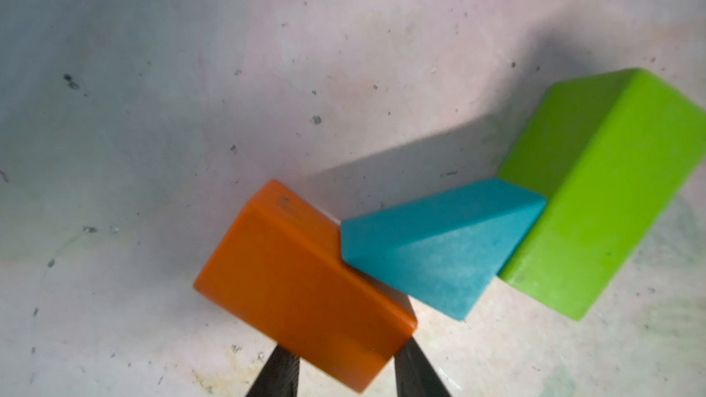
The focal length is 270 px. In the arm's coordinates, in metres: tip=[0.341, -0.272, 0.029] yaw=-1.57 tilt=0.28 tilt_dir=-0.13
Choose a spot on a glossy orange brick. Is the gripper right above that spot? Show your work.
Glossy orange brick: at (339, 337)
Where the gripper would land: (347, 329)
Gap right in the picture ≈ -0.003 m
Gap up in the picture ≈ 0.009 m (measured parallel to the ground, though from here the point appears below the landing spot)
Picture right, in the arm's axes = (cos(yaw), sin(yaw)) = (cos(-1.57), sin(-1.57)) = (0.001, -1.000)
Picture up, in the arm's axes = (-sin(yaw), cos(yaw)) = (1.000, 0.001)
Move = gap right * picture right + gap up * picture up = -0.003 * (0.001, -1.000) + 0.009 * (1.000, 0.001) = (0.009, 0.003) m
New position = tip + move = (0.341, -0.272) + (0.009, 0.003) = (0.350, -0.269) m
Distance to move = sqrt(0.009^2 + 0.003^2) = 0.009 m
Lined up (within 0.02 m)? 0.009 < 0.02, so yes
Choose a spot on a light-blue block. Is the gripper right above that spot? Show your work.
Light-blue block: at (434, 245)
Where the gripper would land: (347, 329)
Gap right in the picture ≈ 0.023 m
Gap up in the picture ≈ 0.035 m
Picture right, in the arm's axes = (cos(yaw), sin(yaw)) = (cos(-1.57), sin(-1.57)) = (0.001, -1.000)
Picture up, in the arm's axes = (-sin(yaw), cos(yaw)) = (1.000, 0.001)
Move = gap right * picture right + gap up * picture up = 0.023 * (0.001, -1.000) + 0.035 * (1.000, 0.001) = (0.035, -0.023) m
New position = tip + move = (0.341, -0.272) + (0.035, -0.023) = (0.376, -0.295) m
Distance to move = sqrt(0.035^2 + (-0.023)^2) = 0.042 m
Lined up (within 0.02 m)? 0.042 >= 0.02, so no
